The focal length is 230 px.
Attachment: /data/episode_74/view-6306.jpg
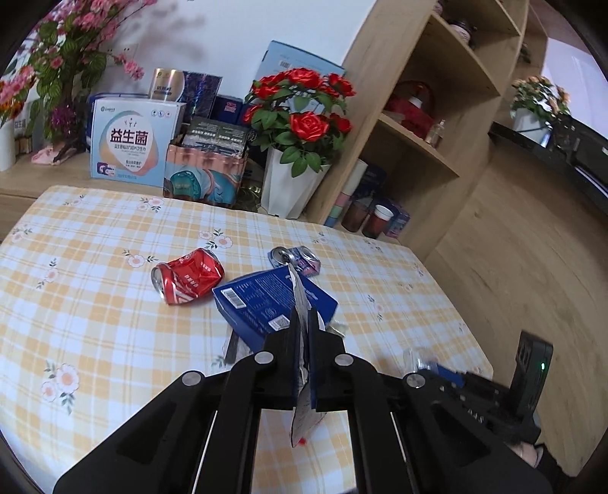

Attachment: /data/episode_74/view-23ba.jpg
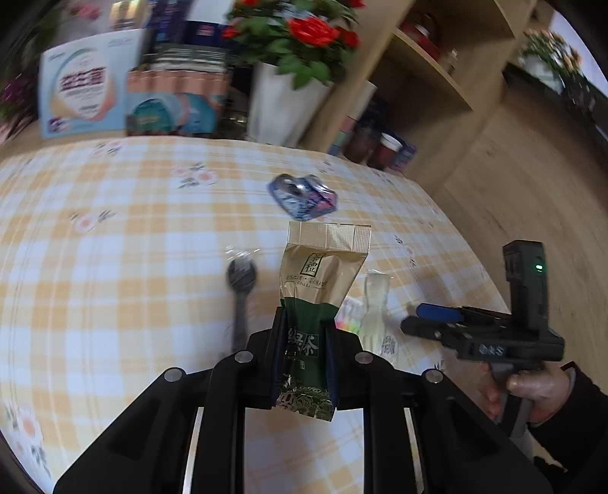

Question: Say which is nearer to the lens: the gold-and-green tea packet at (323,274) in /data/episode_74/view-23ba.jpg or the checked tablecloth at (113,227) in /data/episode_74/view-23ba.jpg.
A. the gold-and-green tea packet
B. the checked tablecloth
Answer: A.

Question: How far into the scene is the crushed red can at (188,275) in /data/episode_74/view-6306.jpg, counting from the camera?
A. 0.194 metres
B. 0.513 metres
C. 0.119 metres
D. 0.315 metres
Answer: D.

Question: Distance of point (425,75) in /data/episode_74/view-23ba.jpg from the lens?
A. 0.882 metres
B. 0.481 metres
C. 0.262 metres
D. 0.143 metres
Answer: B.

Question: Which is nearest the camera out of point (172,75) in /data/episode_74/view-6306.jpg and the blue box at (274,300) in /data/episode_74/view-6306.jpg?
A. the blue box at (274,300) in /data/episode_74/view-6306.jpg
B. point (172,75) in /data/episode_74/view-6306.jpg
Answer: A.

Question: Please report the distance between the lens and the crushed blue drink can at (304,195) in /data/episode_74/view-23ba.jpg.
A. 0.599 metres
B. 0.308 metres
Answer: B.

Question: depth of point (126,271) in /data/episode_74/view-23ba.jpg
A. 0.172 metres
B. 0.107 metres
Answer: A.

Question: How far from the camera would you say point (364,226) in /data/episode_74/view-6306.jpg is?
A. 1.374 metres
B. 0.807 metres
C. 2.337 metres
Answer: B.

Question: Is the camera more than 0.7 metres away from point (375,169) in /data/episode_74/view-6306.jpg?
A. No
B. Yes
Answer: B.

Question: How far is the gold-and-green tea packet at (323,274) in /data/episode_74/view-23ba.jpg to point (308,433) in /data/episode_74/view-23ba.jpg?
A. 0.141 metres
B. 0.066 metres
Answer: A.

